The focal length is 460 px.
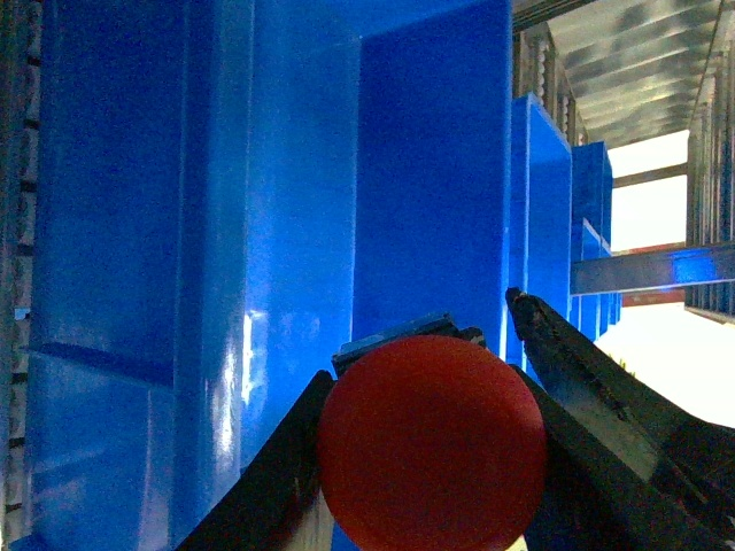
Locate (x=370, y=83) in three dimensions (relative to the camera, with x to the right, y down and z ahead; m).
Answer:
(0.003, -0.204, 0.472)

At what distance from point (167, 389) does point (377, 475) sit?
0.103 meters

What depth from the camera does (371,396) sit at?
72 millimetres

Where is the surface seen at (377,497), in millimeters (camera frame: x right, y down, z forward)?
(1, 33, 69)

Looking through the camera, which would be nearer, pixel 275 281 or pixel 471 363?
pixel 471 363

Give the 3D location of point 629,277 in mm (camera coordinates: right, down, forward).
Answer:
(516, -7, 896)

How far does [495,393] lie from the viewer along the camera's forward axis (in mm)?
72

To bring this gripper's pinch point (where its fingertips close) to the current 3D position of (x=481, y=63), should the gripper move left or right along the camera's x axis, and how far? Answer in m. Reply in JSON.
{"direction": "right", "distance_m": 0.098}

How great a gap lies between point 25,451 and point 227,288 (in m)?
0.200

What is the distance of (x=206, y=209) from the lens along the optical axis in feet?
0.433

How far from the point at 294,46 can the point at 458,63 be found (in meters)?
0.155

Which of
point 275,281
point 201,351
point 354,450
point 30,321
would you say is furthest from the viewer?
point 275,281

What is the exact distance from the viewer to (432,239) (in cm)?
45.7

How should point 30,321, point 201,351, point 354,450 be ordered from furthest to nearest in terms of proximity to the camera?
1. point 30,321
2. point 201,351
3. point 354,450

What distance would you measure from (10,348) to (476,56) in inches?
16.72

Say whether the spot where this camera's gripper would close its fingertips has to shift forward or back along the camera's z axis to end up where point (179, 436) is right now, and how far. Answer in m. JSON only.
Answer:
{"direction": "forward", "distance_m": 0.034}

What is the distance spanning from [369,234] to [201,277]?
35.7 centimetres

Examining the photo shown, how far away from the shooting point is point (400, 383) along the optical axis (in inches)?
2.85

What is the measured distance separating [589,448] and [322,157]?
39.7 cm

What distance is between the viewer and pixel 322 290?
1.435 ft

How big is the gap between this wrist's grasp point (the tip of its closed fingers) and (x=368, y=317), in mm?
388

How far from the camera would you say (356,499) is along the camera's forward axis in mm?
69

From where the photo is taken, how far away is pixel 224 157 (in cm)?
13.5

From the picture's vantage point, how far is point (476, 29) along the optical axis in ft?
1.390

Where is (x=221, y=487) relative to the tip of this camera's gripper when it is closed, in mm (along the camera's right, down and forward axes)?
(-53, 40, 35)

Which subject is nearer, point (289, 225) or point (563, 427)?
point (563, 427)

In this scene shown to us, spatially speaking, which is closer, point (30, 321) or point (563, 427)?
point (563, 427)
